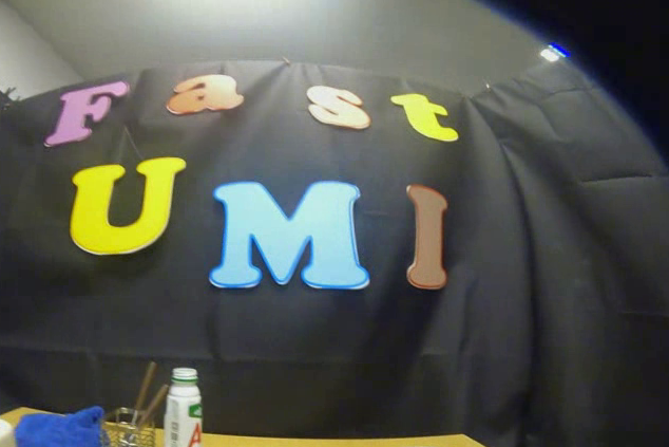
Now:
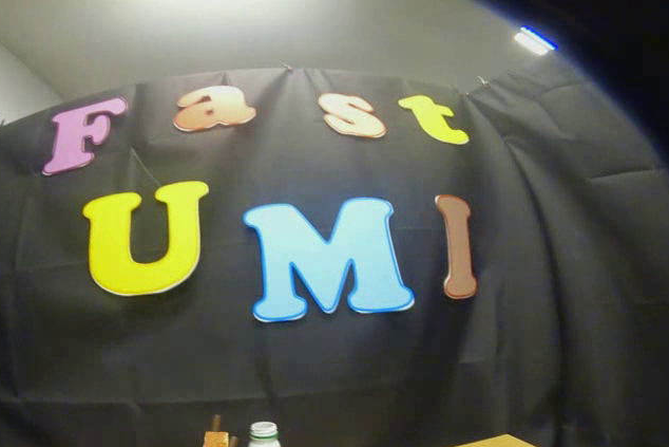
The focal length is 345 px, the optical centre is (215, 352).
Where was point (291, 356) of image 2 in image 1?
[241, 323]
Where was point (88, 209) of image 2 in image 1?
[77, 177]
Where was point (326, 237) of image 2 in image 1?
[289, 214]
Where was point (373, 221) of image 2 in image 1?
[337, 203]
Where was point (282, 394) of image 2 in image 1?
[228, 358]
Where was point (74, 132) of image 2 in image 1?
[77, 110]
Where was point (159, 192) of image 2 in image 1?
[141, 166]
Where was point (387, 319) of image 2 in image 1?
[340, 297]
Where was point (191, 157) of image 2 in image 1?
[177, 137]
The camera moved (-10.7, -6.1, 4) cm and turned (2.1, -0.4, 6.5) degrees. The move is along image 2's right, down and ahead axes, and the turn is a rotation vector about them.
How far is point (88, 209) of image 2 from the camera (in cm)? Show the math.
Match in image 1: (77, 177)
Lens distortion: too large to triangulate
Estimated depth ≈ 77.4 cm
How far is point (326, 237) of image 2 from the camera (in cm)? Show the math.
Match in image 1: (289, 214)
Lens distortion: too large to triangulate
Estimated depth ≈ 69.5 cm
